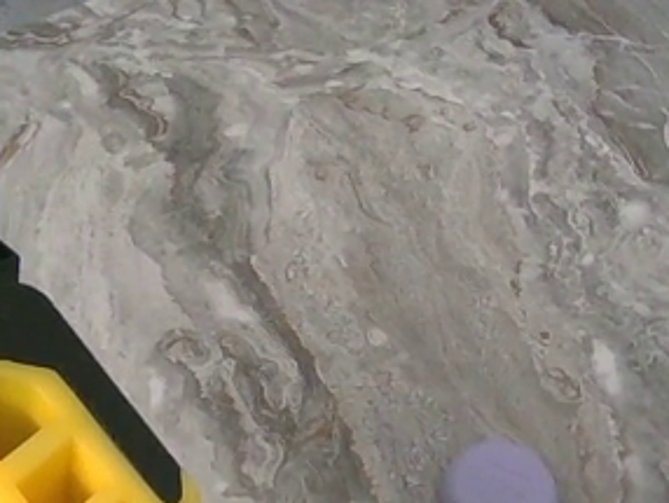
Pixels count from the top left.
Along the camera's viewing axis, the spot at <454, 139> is 58 cm out.
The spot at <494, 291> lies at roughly 50 cm from the camera.
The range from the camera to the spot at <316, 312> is 48 cm.
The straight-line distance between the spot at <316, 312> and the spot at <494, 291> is 10 cm.
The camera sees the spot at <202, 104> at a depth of 59 cm.
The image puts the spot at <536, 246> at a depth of 52 cm.
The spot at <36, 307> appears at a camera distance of 13 cm.
